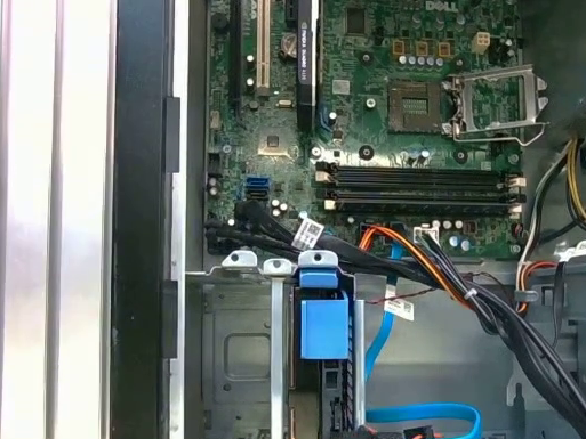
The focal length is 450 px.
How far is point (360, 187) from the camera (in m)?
0.337
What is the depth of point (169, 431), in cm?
18.2
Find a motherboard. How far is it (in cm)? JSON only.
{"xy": [360, 113], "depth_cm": 34.9}
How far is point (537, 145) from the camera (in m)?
0.367
